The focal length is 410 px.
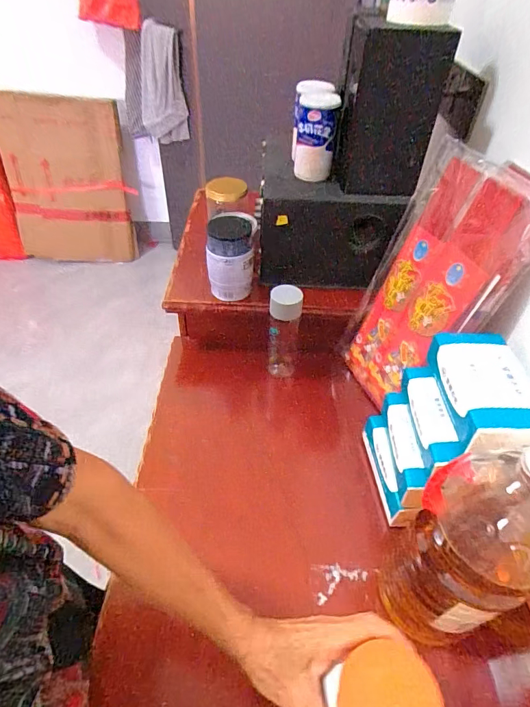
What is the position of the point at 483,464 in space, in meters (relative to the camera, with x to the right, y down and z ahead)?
(0.197, 0.099, 0.369)

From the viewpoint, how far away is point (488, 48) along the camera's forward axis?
25.45 inches

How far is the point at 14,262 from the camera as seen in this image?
2149 mm

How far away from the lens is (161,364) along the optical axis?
178.7 cm

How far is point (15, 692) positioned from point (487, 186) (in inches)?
27.59

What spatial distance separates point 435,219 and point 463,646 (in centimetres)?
56.3

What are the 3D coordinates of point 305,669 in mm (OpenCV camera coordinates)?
(33, 258, 336)

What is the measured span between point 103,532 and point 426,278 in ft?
1.812

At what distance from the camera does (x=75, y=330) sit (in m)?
2.002

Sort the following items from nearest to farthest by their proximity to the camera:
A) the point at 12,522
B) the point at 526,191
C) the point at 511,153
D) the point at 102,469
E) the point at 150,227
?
the point at 12,522, the point at 102,469, the point at 526,191, the point at 511,153, the point at 150,227

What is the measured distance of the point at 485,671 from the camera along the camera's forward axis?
0.461m

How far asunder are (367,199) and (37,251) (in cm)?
205.4

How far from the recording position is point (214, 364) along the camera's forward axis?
86.2 cm

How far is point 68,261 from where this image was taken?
224.7cm

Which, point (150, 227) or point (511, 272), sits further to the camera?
point (150, 227)

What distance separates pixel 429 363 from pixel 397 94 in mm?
403

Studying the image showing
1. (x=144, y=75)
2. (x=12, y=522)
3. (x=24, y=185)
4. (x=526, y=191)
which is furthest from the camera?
(x=24, y=185)

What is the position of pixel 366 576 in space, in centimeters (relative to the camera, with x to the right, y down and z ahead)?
(13.4, 29.6, 54.7)

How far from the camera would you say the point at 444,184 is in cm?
60.5

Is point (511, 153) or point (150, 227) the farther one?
point (150, 227)

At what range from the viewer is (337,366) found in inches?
32.28

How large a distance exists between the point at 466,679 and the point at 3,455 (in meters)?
0.539
